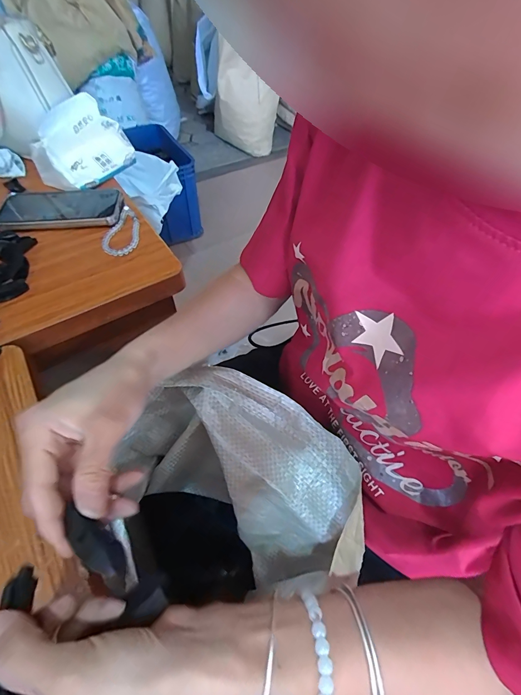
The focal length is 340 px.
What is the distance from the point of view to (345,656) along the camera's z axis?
18.7 cm

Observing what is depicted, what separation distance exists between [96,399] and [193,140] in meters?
2.130

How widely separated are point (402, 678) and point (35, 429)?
0.246 metres

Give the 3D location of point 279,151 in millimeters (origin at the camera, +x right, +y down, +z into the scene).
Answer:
(105, -1104, 1895)

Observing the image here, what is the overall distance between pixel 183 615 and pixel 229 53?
193.1cm

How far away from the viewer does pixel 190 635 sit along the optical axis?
170 mm

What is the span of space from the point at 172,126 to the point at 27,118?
142.9 cm

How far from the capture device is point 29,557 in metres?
0.248

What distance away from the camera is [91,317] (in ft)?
1.316

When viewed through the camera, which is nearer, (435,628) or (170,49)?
(435,628)

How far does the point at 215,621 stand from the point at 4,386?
0.955ft

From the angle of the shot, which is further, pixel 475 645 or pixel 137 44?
pixel 137 44

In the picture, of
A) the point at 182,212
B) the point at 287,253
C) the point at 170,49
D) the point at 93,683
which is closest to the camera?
the point at 93,683

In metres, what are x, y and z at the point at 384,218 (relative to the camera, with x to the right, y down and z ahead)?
(0.068, -0.071, 0.185)

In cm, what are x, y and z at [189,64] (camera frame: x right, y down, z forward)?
(-47.4, -188.8, 224.3)

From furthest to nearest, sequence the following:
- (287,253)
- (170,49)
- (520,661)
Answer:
1. (170,49)
2. (287,253)
3. (520,661)

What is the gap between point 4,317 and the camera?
38.3 cm

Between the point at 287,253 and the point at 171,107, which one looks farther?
the point at 171,107

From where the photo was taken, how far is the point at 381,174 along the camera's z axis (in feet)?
0.595

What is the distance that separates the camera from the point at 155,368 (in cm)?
27.3

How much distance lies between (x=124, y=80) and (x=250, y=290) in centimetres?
140.6

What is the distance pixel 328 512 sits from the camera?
33.4cm

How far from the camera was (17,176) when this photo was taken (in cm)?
55.5
